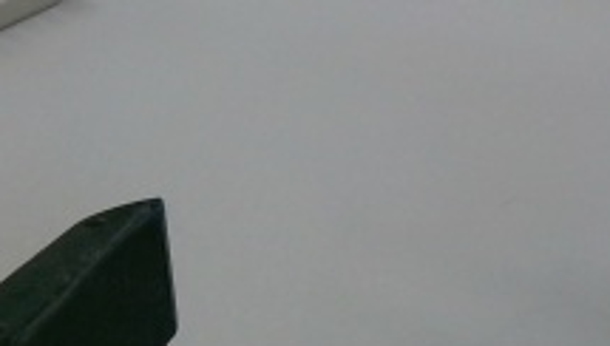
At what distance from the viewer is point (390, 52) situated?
339mm

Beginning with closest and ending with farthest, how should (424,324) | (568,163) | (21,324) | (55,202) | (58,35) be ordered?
1. (21,324)
2. (424,324)
3. (568,163)
4. (55,202)
5. (58,35)

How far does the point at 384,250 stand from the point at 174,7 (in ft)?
0.99

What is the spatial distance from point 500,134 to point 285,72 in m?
0.13

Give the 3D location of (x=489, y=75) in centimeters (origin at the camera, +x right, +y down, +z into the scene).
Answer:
(9.2, -4.9, 29.9)

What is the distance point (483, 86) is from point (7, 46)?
0.33 meters

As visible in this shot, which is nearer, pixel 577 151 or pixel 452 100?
pixel 577 151

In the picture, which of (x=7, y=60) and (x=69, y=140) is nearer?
(x=69, y=140)

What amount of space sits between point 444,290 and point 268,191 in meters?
0.09

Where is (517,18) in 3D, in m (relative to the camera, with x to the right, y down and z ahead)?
(0.123, -0.089, 0.343)

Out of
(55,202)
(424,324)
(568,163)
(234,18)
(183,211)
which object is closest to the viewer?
(424,324)

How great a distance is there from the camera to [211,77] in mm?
355

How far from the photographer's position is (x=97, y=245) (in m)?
0.08

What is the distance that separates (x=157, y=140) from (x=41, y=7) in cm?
24.6

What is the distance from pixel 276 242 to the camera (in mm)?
235

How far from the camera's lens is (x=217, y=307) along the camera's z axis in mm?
216

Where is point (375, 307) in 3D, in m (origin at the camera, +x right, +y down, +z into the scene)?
(0.024, 0.044, 0.200)

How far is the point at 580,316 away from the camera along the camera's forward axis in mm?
179

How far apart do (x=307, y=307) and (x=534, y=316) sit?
0.07m

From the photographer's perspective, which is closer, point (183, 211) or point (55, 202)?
point (183, 211)

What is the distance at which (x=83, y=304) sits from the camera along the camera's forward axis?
7.4 cm

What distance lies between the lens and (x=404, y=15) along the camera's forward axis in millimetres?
374

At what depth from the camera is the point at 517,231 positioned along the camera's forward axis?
212 millimetres
